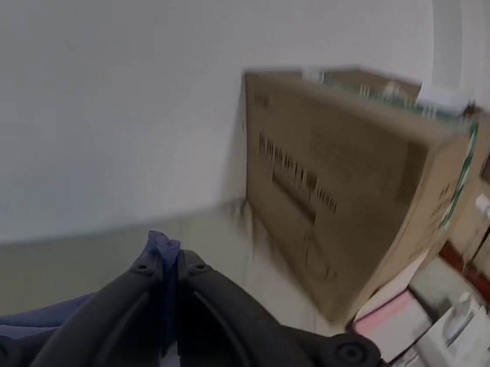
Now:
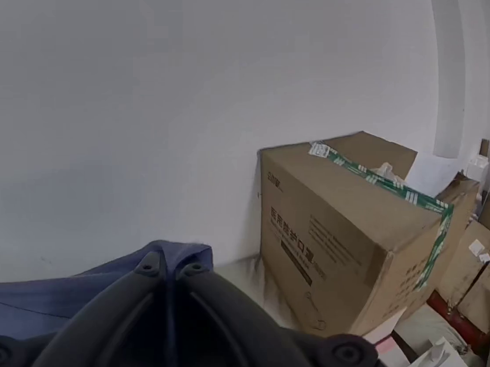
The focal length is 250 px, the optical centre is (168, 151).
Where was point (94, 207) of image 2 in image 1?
[50, 136]
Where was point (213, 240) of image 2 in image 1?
[191, 185]
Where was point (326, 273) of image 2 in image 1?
[336, 201]
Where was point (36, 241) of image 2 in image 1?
out of view
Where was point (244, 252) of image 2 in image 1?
[227, 196]
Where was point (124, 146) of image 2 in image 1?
[85, 59]
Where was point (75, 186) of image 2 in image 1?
[29, 111]
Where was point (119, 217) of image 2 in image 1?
[80, 148]
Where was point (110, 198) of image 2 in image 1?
[69, 124]
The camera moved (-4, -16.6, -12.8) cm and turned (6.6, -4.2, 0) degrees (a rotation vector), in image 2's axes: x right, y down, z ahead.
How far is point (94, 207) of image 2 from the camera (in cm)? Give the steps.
Match in image 1: (50, 136)
Lens distortion: too large to triangulate
Estimated depth ≈ 87.7 cm
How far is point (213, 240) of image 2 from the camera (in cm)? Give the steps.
Match in image 1: (191, 185)
Lens distortion: too large to triangulate
Estimated depth ≈ 97.5 cm
